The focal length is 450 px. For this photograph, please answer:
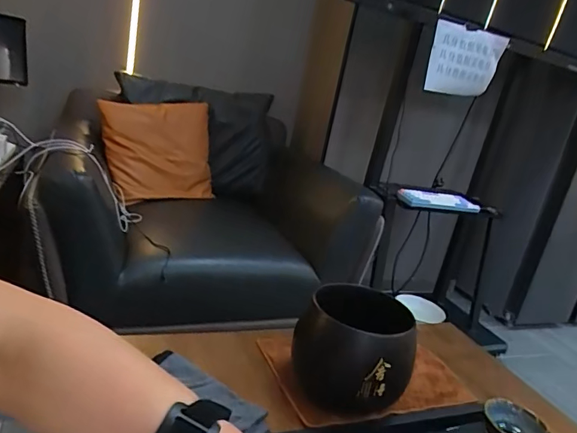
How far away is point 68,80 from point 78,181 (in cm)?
79.2

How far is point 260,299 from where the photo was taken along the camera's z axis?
1338 millimetres

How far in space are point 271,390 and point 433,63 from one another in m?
1.353

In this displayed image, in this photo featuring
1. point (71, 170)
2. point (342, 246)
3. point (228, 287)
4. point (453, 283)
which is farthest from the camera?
point (453, 283)

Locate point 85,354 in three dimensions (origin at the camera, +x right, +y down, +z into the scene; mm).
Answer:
(-137, 93, 308)

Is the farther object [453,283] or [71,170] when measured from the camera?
[453,283]

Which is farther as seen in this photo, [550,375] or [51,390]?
[550,375]

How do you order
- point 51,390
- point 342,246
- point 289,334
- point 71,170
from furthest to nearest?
point 342,246, point 71,170, point 289,334, point 51,390

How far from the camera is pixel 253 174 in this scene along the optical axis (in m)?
1.952

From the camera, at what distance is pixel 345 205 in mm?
1515

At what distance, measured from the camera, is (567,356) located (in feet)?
6.884

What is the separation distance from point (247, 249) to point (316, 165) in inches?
17.39

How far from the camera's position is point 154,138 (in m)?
1.642

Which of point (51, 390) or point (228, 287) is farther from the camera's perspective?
point (228, 287)

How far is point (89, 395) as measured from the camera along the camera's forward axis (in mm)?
299

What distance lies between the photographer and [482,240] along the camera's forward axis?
206.8 centimetres

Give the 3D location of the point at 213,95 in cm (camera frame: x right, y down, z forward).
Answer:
(-29.8, -47.8, 180.3)

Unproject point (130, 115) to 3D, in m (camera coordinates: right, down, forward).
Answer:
(-0.558, -0.355, 1.602)

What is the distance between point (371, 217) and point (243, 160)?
68.6 centimetres

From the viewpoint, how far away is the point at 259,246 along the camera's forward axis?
5.304 ft

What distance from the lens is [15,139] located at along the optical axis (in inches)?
50.83

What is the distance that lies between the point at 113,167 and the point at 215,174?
1.614 ft

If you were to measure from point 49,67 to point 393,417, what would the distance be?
169.3 cm
